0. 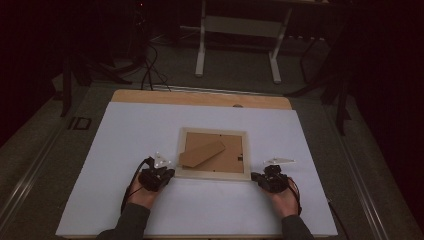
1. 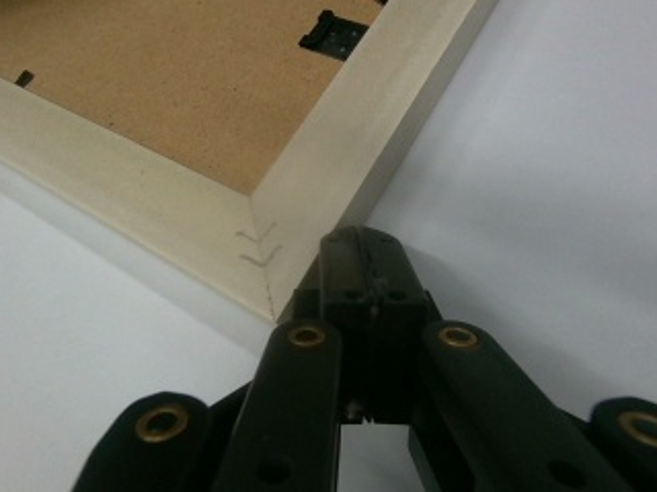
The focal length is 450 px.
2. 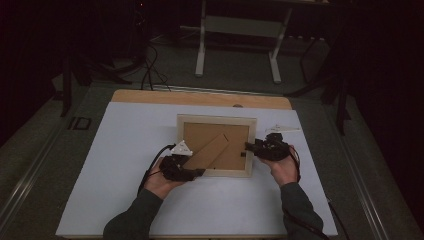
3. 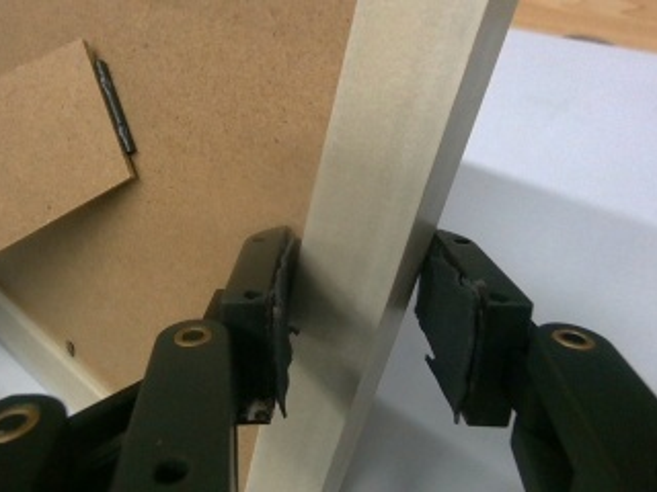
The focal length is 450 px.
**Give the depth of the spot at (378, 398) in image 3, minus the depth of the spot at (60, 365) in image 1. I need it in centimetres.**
6.2

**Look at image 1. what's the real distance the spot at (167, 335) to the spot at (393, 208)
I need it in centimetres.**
6.8

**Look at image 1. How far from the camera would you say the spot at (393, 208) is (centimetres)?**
11.0

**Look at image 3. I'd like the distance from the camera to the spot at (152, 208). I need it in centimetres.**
15.9

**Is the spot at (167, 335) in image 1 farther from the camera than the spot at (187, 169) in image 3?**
nope

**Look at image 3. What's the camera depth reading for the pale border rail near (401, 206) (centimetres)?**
8.3

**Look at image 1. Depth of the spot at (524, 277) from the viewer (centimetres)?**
11.2

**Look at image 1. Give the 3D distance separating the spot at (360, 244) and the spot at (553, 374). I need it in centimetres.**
5.4

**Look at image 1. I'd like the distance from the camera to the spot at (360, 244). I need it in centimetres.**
9.2

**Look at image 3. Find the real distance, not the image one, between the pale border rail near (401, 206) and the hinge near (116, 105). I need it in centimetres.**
12.4

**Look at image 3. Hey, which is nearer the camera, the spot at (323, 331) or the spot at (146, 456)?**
spot at (146, 456)

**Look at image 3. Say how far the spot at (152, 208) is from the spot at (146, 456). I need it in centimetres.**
12.5

